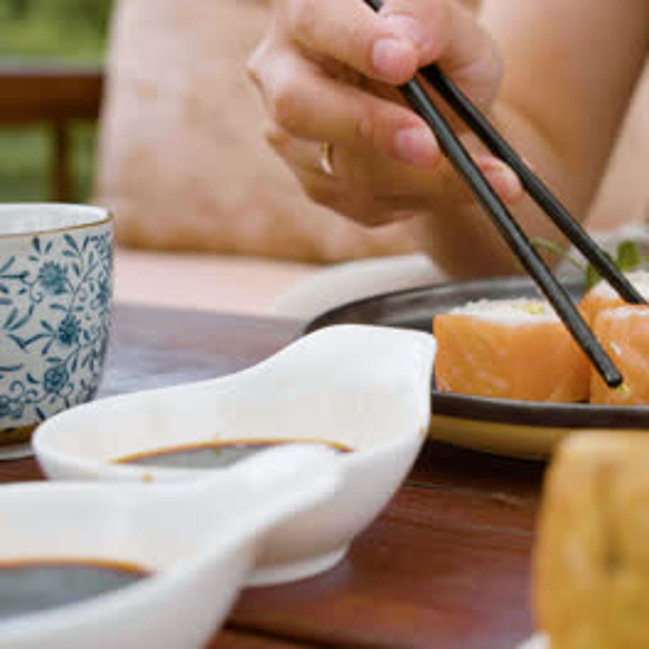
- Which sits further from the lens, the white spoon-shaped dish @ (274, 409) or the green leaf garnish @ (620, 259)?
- the green leaf garnish
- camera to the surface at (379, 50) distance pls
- 55.4 cm
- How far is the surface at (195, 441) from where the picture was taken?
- 41.8 cm
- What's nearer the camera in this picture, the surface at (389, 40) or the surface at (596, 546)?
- the surface at (596, 546)
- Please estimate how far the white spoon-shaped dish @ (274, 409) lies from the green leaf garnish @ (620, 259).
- 19.1 cm
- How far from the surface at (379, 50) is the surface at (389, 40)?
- 0.5 cm
